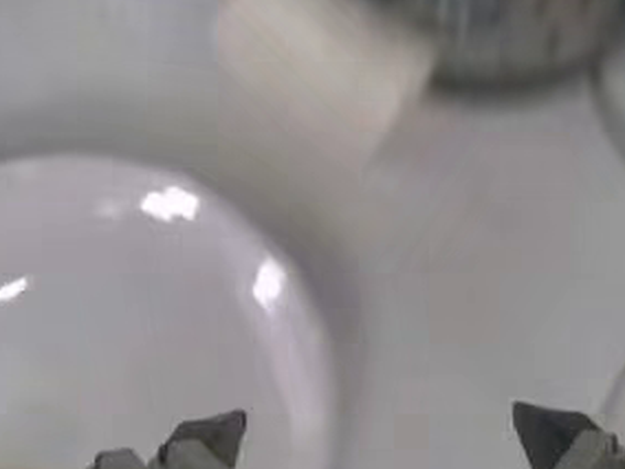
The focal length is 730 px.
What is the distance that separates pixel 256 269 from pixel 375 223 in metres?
0.09

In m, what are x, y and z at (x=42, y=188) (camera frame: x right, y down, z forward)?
(-0.158, -0.027, 0.444)

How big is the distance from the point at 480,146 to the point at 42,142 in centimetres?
28.4

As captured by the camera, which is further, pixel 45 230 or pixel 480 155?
pixel 480 155

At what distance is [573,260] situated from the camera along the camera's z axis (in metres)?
0.51

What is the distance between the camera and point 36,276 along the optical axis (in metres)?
0.46

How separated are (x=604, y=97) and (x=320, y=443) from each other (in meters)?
0.31

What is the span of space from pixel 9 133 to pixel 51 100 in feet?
0.10

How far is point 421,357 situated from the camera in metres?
0.49

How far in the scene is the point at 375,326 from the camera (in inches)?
19.30

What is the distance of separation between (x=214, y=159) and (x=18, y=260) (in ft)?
0.44

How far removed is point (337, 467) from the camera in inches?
19.02

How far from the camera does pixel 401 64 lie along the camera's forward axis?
0.947 feet

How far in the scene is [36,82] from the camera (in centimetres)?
46.4

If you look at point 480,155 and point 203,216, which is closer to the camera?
point 203,216

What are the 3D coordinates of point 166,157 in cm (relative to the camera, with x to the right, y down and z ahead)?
(-9.2, -4.8, 47.4)

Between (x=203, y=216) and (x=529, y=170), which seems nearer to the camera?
(x=203, y=216)

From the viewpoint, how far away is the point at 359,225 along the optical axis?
0.49 meters

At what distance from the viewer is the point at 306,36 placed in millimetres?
289

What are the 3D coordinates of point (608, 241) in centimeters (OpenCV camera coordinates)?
(21.4, 0.5, 51.3)

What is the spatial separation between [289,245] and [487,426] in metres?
0.19
